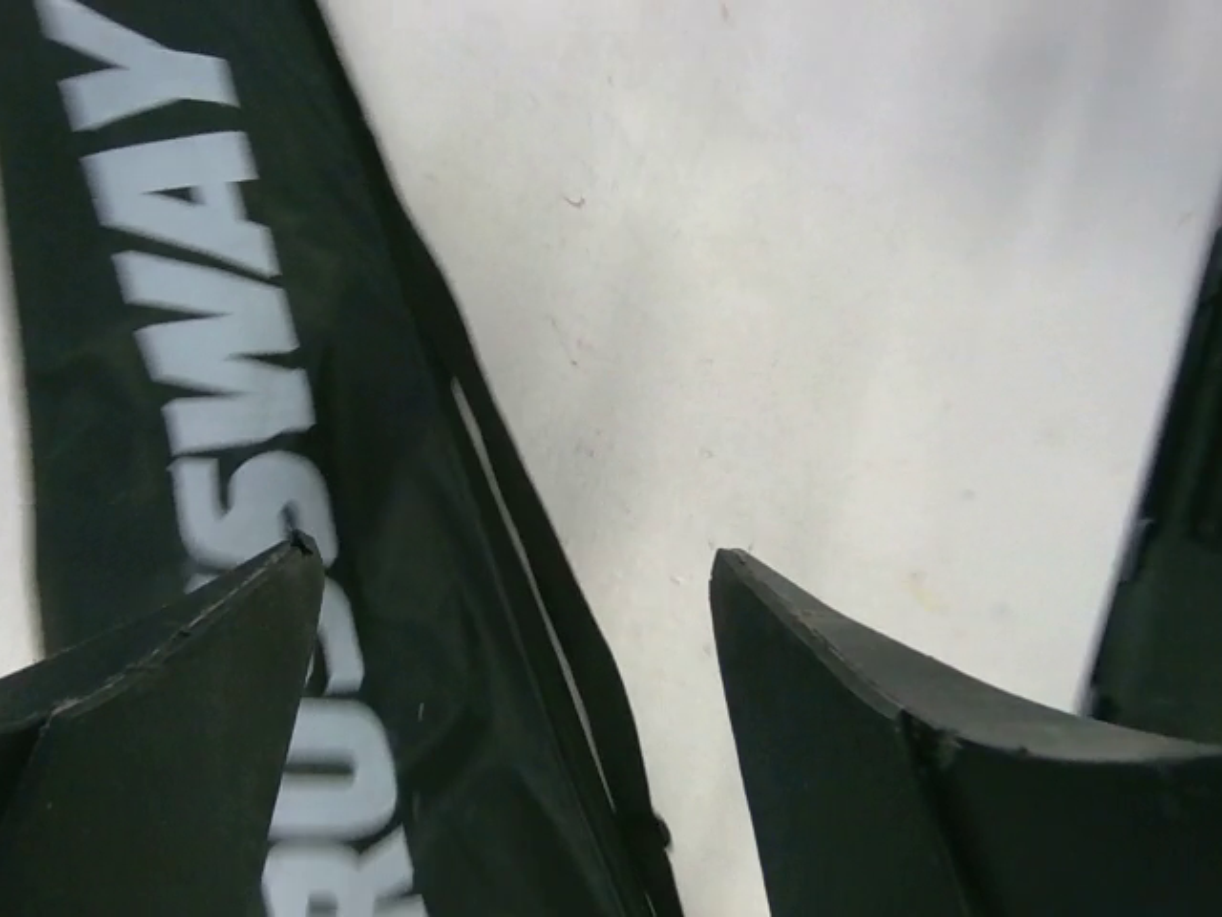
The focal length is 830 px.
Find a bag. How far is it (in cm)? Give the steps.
Location: (258, 396)
Edges: (39, 585), (486, 386)
Size in pixels = sqrt((486 - 39)^2 + (585 - 386)^2) = 489 px
True size ≈ 17.2 cm
Depth = focal length * true size / size in pixels = 830 * 17.2 / 489 = 29.2 cm
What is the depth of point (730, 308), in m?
0.347
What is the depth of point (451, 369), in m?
0.316
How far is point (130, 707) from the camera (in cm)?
8.3
